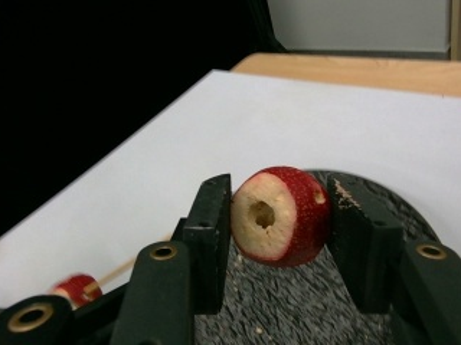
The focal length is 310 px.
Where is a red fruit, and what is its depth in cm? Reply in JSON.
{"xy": [281, 207], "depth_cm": 8.5}
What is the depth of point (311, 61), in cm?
49.8
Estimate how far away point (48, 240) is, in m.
0.404
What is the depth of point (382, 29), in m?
1.268
